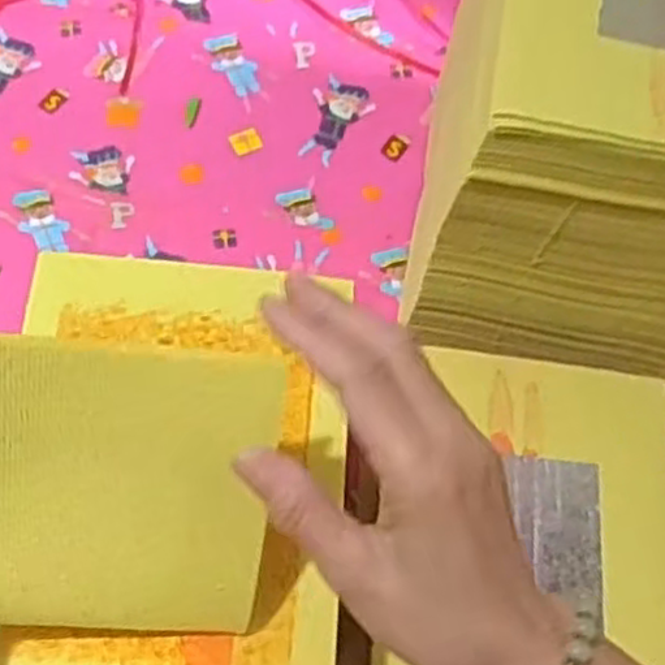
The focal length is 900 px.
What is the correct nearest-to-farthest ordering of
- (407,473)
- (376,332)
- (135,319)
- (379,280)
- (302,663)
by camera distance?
(407,473) < (376,332) < (302,663) < (135,319) < (379,280)

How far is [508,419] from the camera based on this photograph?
1.644 feet

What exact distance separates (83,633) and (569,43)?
1.159 feet

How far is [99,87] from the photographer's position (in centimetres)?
68.2

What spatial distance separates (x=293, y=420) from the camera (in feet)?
1.077

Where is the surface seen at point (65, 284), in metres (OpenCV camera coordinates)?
(-0.130, -0.022, 0.439)

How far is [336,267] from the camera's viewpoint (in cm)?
62.6

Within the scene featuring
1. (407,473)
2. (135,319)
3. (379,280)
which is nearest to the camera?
(407,473)

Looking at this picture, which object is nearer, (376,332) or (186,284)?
(376,332)

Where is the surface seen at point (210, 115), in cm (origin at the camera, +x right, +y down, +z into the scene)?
(-9.1, -15.2, 68.4)

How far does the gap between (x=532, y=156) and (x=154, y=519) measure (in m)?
0.255

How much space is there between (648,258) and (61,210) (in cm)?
37.2

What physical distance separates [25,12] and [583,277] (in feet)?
1.528

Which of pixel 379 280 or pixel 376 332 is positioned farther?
pixel 379 280

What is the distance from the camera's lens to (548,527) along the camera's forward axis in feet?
1.553

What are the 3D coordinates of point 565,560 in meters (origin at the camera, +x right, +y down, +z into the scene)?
(0.120, 0.119, 0.465)

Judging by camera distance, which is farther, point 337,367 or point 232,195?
point 232,195

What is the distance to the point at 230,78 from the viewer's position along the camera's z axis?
70.5cm

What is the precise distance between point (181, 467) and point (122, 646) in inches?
3.37

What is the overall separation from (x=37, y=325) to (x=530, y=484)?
26.6 cm

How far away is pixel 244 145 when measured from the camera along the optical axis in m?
0.674

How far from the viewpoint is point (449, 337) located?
569mm

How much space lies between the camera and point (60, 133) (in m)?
0.656
